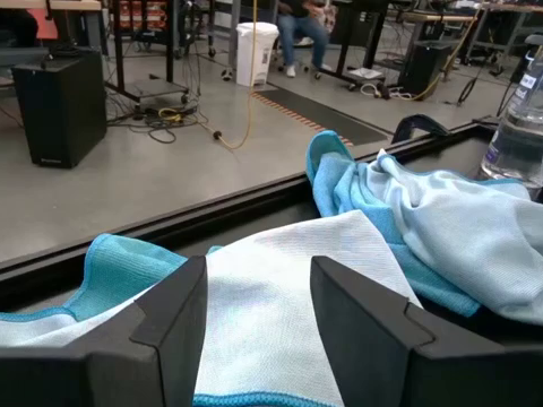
Is the pale towel near (275, 282) still farther away than 0.04 m along the line the tool tip is pointing? Answer: yep
Give the lateral move that would center the gripper on the pale towel near (275, 282). Give it in metres. Answer: 0.017 m right
